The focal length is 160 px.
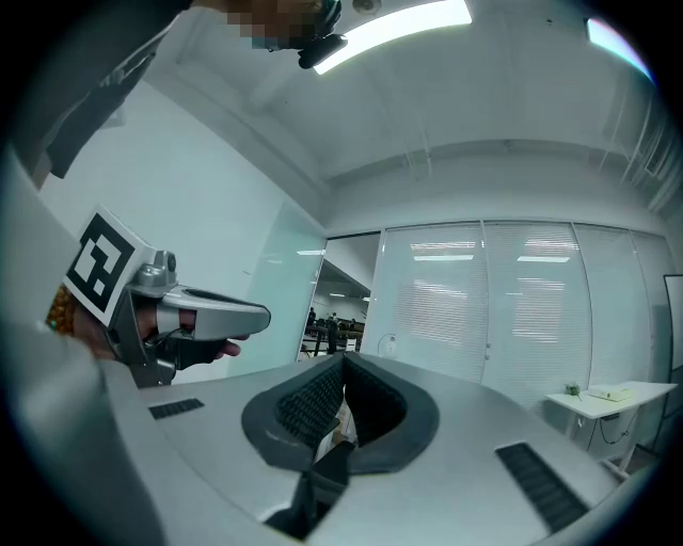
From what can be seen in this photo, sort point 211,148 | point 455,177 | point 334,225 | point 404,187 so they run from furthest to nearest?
point 334,225, point 404,187, point 455,177, point 211,148

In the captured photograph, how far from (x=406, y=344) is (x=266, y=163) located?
261.9 centimetres

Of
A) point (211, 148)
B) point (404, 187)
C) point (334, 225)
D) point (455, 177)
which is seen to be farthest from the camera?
point (334, 225)

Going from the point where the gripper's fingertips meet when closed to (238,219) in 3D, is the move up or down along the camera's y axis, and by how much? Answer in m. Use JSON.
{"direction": "up", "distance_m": 0.562}

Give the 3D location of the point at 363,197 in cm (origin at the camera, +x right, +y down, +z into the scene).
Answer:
(31.0, -110.8, 228.1)

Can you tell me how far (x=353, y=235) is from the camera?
215.2cm

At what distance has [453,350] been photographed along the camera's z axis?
1.09 m

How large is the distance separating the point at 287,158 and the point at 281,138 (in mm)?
315

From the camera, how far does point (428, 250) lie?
1.51 m

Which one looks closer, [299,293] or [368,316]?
[368,316]

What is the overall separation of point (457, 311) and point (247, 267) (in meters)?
1.98

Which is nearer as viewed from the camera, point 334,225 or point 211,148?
point 211,148

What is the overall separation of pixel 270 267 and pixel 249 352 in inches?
37.67

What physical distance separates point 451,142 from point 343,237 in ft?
6.19

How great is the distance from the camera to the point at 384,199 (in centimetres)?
203.2

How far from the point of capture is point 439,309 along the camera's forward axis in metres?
1.27

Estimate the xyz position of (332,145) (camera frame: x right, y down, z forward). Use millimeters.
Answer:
(-146, -1798, 1952)

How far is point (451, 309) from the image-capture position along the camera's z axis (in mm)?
1209

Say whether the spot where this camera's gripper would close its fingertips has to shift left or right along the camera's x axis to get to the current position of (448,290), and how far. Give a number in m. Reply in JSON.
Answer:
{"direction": "right", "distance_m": 0.948}

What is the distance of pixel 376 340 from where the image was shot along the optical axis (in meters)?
1.49

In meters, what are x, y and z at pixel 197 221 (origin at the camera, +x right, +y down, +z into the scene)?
(-1.226, -0.428, 1.063)

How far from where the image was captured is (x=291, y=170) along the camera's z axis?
2.08 meters

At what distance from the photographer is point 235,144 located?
138.1 cm

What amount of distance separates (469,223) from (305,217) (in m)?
1.92

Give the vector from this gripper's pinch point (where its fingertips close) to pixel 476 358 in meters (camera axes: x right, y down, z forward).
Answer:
(1.057, 0.633, 0.851)

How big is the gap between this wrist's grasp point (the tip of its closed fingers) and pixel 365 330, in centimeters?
160.5

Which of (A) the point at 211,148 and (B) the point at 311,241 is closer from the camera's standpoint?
(A) the point at 211,148
